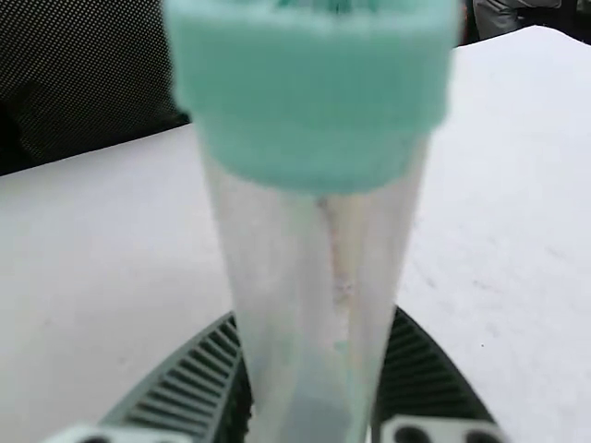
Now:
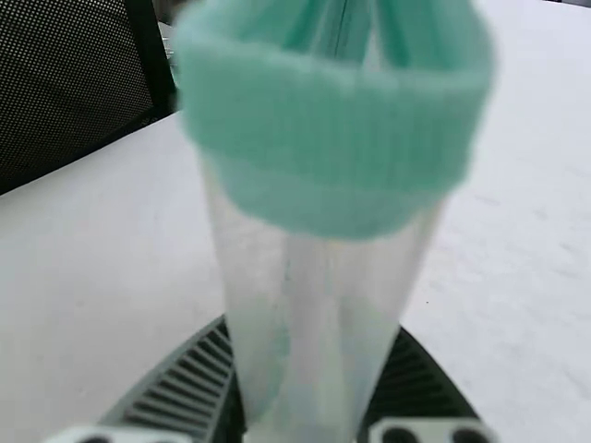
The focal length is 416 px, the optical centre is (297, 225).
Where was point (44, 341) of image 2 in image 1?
[103, 305]
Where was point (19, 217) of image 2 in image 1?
[94, 182]
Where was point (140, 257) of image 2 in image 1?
[205, 242]
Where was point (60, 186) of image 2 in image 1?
[136, 161]
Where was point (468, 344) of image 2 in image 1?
[531, 399]
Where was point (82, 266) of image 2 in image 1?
[149, 240]
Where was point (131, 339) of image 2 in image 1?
[188, 320]
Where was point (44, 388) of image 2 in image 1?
[98, 350]
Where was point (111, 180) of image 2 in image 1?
[185, 164]
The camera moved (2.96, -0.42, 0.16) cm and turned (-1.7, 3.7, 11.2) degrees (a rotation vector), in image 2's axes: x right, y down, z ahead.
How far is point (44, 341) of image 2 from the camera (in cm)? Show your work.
Match in image 1: (103, 305)
Lens distortion: small
Without the rotation = (103, 305) rotated by (1.7, -3.7, -11.2) degrees = (90, 334)
Disparity in x = 90 - 44 = 46 px
Pixels from centre = 90 - 297 = -207 px
Depth = (focal length × move right - pixels from centre × move ahead) / disparity = (416 × 2.96 - (-207) × 0.16) / 46 = (1231.36 - (-33.12)) / 46 = 1264.48 / 46 = 27.5 cm
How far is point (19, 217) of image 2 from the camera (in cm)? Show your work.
Match in image 1: (94, 182)
Lens distortion: small
Without the rotation = (94, 182) rotated by (1.7, -3.7, -11.2) degrees = (53, 212)
Disparity in x = 53 - 19 = 34 px
Pixels from centre = 53 - 297 = -244 px
Depth = (focal length × move right - pixels from centre × move ahead) / disparity = (416 × 2.96 - (-244) × 0.16) / 34 = (1231.36 - (-39.04)) / 34 = 1270.4 / 34 = 37.4 cm
